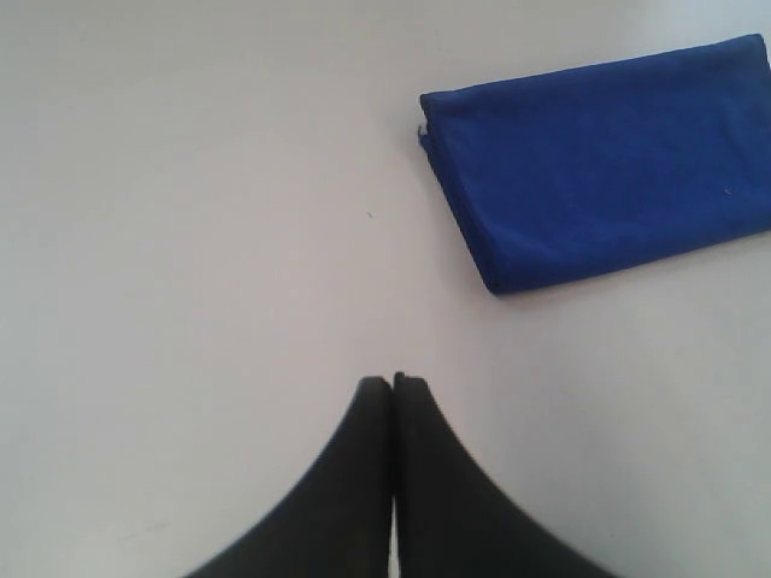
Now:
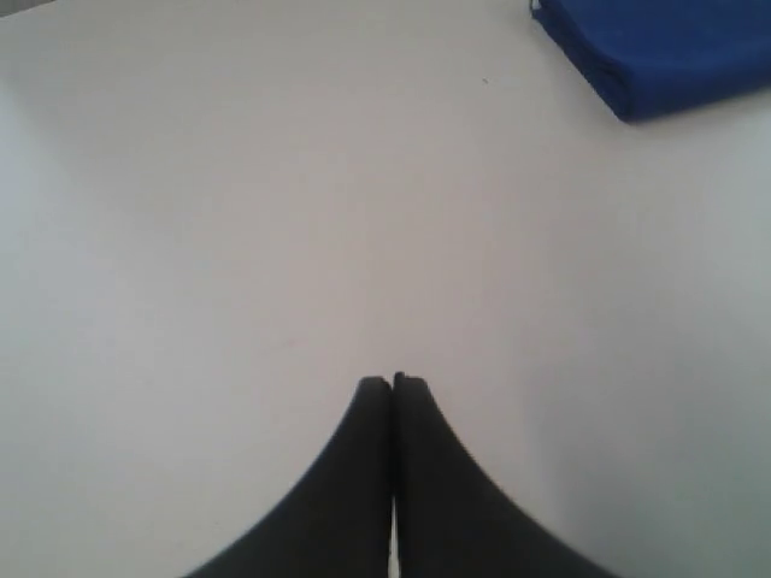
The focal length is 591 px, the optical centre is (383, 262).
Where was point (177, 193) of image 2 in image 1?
[36, 313]
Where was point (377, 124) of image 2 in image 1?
[262, 251]
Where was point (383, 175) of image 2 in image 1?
[266, 319]
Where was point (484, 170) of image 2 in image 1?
[364, 326]
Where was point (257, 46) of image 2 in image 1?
[130, 115]
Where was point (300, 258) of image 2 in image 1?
[176, 418]
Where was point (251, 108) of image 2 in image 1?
[123, 205]
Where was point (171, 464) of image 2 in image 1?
out of view
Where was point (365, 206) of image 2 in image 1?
[246, 357]
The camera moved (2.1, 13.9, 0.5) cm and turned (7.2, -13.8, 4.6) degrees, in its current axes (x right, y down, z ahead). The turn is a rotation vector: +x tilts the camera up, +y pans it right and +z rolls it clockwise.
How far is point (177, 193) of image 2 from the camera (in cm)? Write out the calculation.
Same point in image 1: (36, 313)
Lens distortion: small
Without the rotation = (36, 313) rotated by (-7.2, 13.8, -4.6) degrees = (209, 400)
Parallax in y = 400 - 193 = 207 px
Pixels from centre = 400 - 262 = 138 px
Depth = (focal length * move down - pixels from centre * move ahead) / parallax = (591 * 13.9 - 138 * 0.5) / 207 = (8214.9 - 69) / 207 = 8145.9 / 207 = 39.4 cm
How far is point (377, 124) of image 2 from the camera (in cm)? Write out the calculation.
Same point in image 1: (262, 251)
Lens distortion: small
Without the rotation = (262, 251) rotated by (-7.2, 13.8, -4.6) degrees = (408, 329)
Parallax in y = 329 - 124 = 205 px
Pixels from centre = 329 - 262 = 67 px
Depth = (focal length * move down - pixels from centre * move ahead) / parallax = (591 * 13.9 - 67 * 0.5) / 205 = (8214.9 - 33.5) / 205 = 8181.4 / 205 = 39.9 cm
